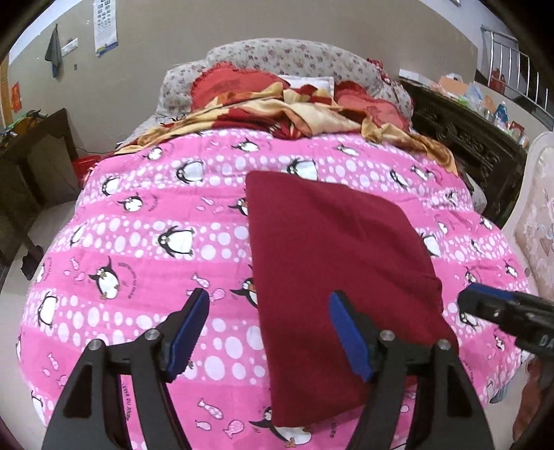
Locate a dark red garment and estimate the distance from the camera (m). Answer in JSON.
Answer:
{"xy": [332, 263], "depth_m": 0.187}

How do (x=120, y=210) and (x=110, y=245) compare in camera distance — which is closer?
(x=110, y=245)

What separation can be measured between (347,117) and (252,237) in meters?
0.460

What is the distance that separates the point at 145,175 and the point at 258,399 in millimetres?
382

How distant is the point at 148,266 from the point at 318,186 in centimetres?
23.2

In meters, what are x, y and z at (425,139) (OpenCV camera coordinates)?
(0.505, -0.313, 0.488)

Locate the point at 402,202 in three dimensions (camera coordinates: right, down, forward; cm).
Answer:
(23.5, -6.0, 31.4)

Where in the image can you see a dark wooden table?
[51, 126]

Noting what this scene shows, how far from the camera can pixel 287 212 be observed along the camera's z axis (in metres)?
0.223

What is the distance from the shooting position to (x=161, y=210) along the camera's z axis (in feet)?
0.950

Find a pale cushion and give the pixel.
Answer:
(537,222)

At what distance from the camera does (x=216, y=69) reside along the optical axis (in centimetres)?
69.4

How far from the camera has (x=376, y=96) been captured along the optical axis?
0.816 m

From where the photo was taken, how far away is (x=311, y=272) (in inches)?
7.16

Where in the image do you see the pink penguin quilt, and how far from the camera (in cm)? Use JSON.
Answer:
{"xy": [145, 222], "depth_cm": 27.1}

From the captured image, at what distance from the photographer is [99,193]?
33.7cm

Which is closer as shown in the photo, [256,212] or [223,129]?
[256,212]

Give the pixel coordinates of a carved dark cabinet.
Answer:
[467,138]

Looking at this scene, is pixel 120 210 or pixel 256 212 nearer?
pixel 256 212

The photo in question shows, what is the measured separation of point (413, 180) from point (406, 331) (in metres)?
0.358

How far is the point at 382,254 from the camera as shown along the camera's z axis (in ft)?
0.631

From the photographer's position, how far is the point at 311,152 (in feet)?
1.160
